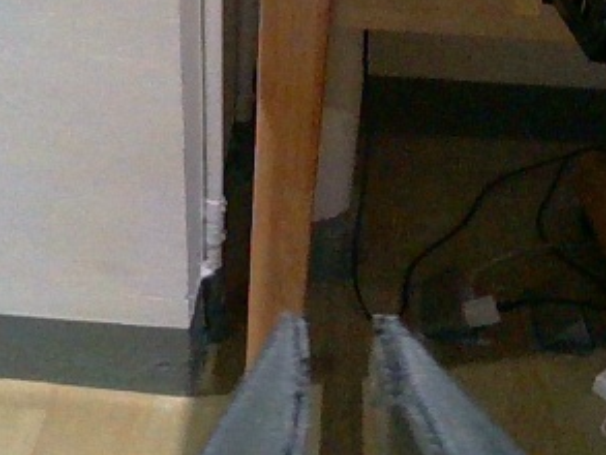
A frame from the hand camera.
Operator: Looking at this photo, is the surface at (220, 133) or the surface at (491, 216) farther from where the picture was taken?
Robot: surface at (491, 216)
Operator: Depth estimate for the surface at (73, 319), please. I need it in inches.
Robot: 38.4
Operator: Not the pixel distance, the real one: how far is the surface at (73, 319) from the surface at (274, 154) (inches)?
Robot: 22.6
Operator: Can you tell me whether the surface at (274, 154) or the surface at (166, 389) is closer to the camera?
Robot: surface at (274, 154)
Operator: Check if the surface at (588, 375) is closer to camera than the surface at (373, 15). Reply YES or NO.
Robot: NO
